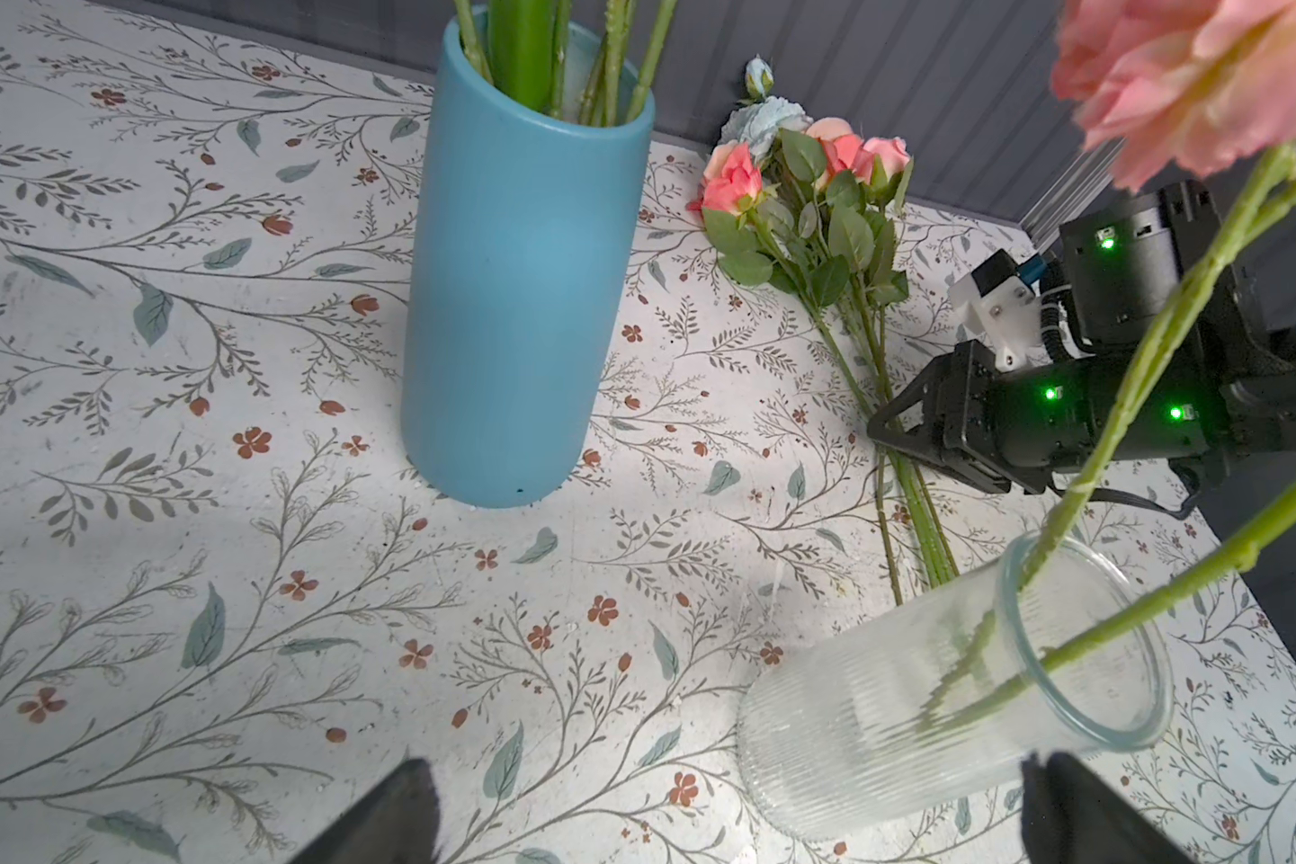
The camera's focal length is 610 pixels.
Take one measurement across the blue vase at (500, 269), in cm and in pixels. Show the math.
Real span: about 8.0 cm
Opposite edges: (414, 255), (621, 289)
Span in the image = sqrt((621 - 414)^2 + (289 - 255)^2) = 210 px
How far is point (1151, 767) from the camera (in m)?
0.44
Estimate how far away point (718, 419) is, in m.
0.45
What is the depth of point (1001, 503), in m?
0.52
